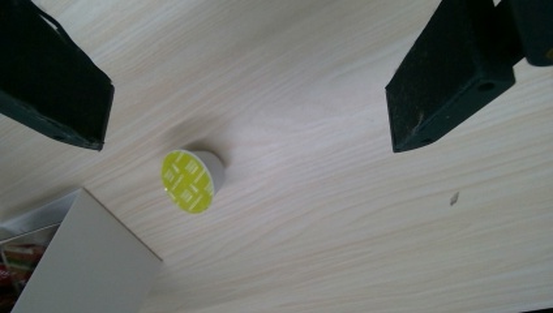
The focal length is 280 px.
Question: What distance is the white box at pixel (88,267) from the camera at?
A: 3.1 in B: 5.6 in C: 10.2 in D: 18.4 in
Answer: C

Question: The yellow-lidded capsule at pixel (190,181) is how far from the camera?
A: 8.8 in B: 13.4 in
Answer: A

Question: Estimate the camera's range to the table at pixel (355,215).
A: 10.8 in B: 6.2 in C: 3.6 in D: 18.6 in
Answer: A

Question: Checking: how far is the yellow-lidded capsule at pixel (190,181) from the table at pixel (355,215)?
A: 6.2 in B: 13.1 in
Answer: A

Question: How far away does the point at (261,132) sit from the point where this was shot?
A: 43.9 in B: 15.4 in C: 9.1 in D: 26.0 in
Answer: C

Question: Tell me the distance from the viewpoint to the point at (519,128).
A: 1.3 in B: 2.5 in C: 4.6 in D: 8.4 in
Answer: D

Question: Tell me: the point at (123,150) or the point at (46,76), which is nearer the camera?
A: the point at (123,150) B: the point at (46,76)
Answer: B

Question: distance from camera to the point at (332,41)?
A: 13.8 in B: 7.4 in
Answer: B

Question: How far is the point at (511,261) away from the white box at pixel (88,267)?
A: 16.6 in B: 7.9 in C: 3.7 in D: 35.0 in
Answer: A

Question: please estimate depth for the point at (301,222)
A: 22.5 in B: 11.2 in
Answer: B

